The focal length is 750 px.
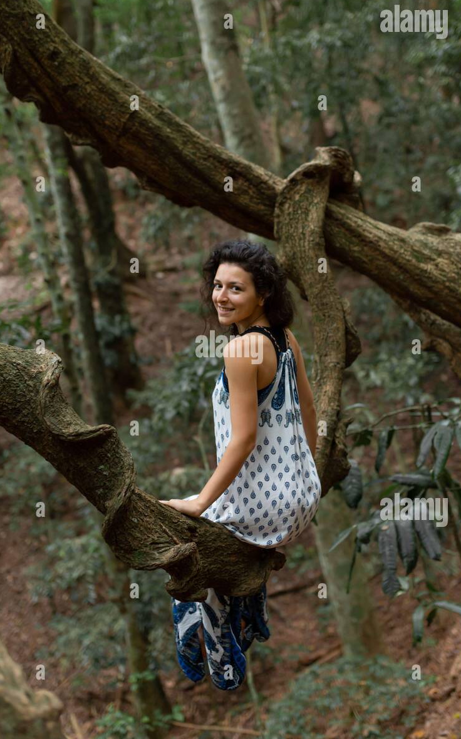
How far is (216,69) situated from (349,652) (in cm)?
467

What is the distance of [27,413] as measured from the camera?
78.2 inches

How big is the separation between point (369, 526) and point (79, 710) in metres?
4.42

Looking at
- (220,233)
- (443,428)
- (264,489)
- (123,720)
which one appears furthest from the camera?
(220,233)

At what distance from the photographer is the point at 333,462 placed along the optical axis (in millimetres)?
2829

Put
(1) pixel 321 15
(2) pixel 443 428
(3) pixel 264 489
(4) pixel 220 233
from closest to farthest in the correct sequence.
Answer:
(3) pixel 264 489 → (2) pixel 443 428 → (1) pixel 321 15 → (4) pixel 220 233

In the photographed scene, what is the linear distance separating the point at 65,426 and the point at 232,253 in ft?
2.83

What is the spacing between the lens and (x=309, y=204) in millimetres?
3179

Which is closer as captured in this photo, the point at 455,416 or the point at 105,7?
the point at 455,416

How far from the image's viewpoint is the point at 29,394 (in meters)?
2.00

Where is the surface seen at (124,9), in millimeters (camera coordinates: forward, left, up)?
(9087, 1285, 4357)

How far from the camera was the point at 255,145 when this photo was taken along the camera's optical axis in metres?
5.44

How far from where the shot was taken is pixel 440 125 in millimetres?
8759

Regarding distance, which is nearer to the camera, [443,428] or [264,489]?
[264,489]

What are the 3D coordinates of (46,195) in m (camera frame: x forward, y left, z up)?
(8.38, 2.06, 1.95)

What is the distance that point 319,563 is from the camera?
802 cm

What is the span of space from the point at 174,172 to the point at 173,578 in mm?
1815

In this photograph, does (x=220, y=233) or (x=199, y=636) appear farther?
(x=220, y=233)

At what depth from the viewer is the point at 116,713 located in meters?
5.11

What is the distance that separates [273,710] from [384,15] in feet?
21.4

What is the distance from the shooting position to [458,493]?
346 cm

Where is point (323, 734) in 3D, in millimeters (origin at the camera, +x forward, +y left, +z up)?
(5304, -663, -2606)

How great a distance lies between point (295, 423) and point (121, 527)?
0.77m
